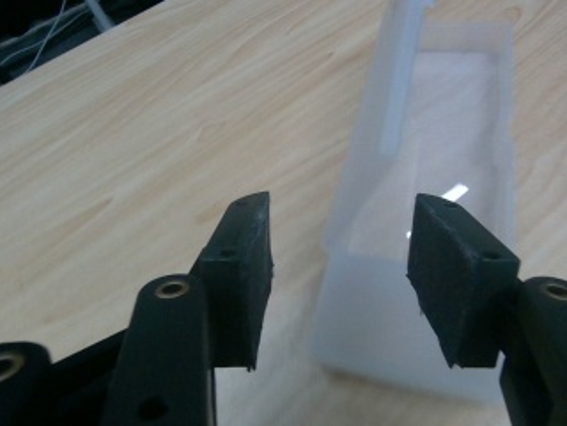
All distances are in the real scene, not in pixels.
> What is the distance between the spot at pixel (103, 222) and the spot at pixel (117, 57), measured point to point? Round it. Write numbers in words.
seventeen centimetres
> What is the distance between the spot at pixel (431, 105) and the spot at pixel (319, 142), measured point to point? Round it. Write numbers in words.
seven centimetres
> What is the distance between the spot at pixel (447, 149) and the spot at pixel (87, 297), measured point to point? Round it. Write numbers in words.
twenty-one centimetres
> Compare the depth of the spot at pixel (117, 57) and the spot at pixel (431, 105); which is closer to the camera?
the spot at pixel (431, 105)
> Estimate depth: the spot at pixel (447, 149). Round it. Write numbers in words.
twenty centimetres
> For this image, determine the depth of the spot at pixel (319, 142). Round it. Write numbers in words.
twenty-three centimetres
